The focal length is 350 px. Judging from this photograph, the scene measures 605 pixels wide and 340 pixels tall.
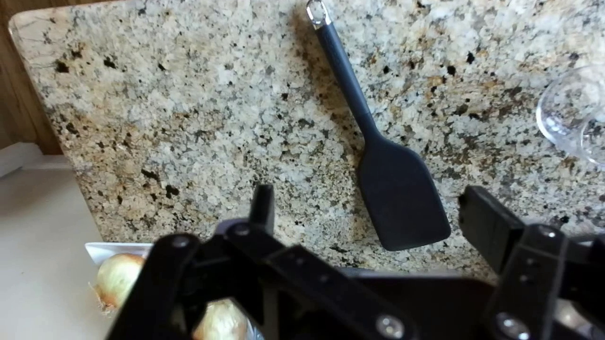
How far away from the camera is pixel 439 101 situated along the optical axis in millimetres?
410

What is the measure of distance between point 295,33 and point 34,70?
1.279ft

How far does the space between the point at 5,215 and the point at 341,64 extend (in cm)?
147.8

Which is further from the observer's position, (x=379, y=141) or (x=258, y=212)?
(x=379, y=141)

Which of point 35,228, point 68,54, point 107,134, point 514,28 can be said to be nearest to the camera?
point 514,28

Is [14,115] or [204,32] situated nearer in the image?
[204,32]

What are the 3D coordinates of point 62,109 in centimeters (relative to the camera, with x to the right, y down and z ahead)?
(-36.6, -9.2, 52.4)

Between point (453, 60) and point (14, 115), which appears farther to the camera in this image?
point (14, 115)

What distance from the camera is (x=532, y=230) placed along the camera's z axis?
0.120 m

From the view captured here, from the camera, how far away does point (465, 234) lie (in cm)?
15.8

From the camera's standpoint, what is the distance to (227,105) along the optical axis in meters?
0.467

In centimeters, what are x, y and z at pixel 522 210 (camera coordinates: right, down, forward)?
(28.5, 5.3, 45.4)

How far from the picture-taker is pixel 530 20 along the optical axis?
13.83 inches

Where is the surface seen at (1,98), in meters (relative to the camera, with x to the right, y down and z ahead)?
(-1.474, -0.351, 1.686)

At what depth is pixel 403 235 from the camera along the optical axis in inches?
18.90

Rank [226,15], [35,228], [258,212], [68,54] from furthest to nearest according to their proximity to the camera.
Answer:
[35,228] → [68,54] → [226,15] → [258,212]

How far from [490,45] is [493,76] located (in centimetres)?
3.5

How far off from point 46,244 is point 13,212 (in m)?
0.342

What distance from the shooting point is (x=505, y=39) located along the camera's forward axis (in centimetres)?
36.4

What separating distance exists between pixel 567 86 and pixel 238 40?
372 mm

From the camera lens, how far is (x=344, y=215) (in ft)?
1.685

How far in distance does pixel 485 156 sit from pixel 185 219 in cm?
46.2

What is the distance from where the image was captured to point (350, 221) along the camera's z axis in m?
0.517
